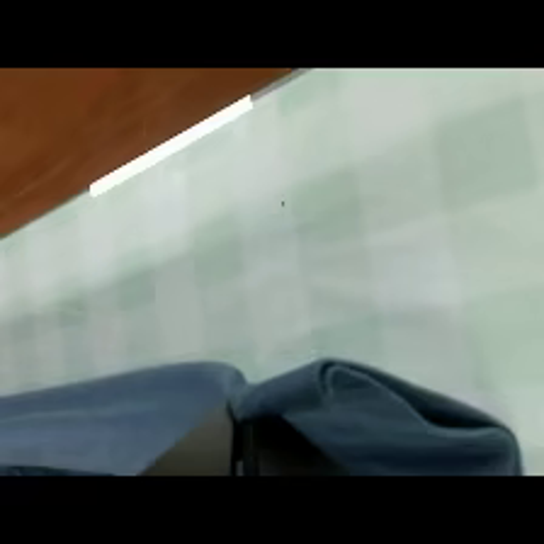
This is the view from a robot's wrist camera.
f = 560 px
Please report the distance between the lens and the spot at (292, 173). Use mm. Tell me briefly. The spot at (292, 173) sits about 296 millimeters away.
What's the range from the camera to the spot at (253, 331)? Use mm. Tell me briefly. Roughly 311 millimeters.
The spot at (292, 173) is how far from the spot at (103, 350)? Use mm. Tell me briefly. Roughly 196 millimeters in a straight line.
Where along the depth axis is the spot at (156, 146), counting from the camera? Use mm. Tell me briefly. Roughly 364 millimeters from the viewpoint.
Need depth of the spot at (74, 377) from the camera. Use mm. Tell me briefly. 429 millimeters from the camera.
